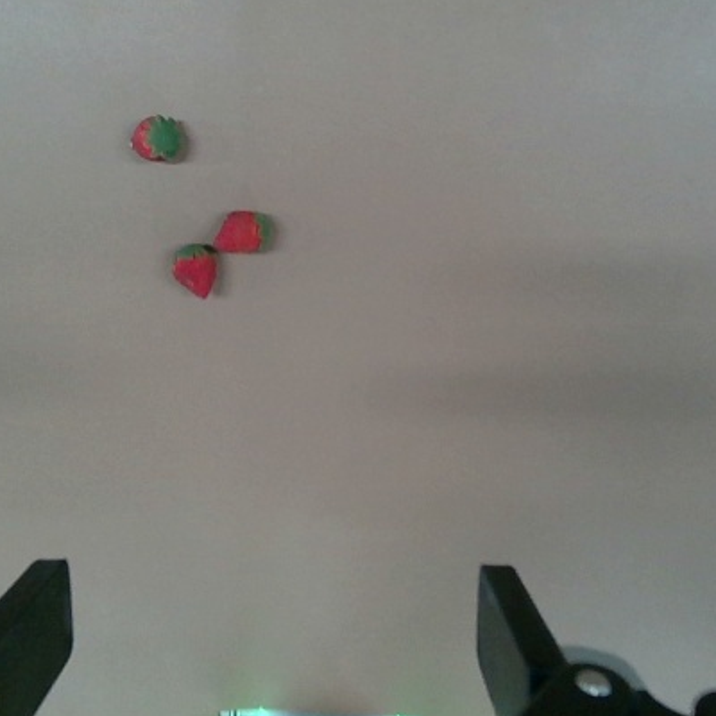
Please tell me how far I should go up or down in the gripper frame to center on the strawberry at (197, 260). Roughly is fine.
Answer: Up: 3 in.
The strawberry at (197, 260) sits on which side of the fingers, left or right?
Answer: Left.
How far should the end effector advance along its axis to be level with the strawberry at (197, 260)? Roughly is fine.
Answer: About 13 in.
